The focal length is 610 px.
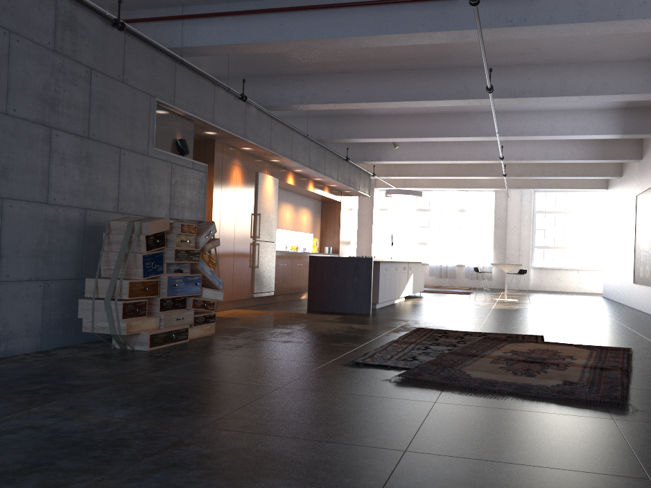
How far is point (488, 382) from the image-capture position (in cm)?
462

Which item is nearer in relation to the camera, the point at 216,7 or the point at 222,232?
the point at 216,7

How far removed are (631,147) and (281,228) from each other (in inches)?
328

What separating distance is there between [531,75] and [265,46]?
4181 millimetres

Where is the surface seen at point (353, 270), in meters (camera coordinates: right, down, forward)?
(0.49, 0.46, 10.50)

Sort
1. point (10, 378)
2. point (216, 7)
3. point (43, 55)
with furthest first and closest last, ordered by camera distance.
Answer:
1. point (216, 7)
2. point (43, 55)
3. point (10, 378)

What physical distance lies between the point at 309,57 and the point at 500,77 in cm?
294

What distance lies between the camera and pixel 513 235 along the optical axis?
74.6 feet

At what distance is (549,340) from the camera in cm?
751

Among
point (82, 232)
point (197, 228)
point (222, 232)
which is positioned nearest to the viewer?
point (82, 232)

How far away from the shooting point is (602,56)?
866 cm

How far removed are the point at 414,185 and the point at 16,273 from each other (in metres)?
17.1

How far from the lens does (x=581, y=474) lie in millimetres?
2692

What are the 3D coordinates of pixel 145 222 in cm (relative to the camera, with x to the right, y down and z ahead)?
(-172, -21, 601)

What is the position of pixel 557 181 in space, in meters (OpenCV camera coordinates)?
(7.60, -2.04, 19.84)

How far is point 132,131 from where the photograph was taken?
688 cm

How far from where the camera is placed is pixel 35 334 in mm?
5607

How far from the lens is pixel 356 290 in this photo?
10479 mm

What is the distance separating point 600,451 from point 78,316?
462cm

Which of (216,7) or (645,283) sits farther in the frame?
(645,283)

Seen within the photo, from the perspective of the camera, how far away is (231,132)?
29.9 ft

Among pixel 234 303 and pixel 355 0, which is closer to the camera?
pixel 355 0

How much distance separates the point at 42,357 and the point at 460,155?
38.8ft
